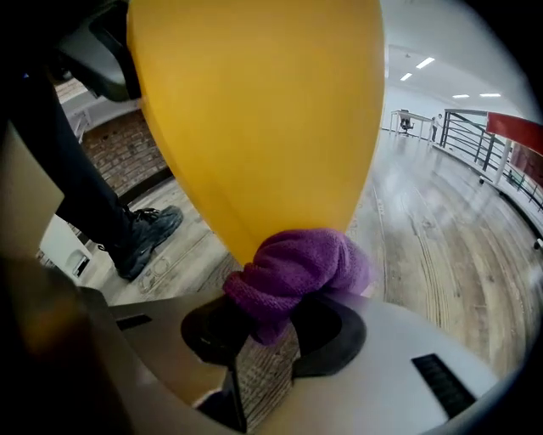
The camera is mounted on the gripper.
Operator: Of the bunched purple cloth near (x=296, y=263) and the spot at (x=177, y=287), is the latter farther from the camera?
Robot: yes
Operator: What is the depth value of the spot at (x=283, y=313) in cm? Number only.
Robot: 6.3
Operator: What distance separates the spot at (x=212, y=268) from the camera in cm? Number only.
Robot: 23.5
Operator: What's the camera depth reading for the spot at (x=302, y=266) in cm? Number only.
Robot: 7.6
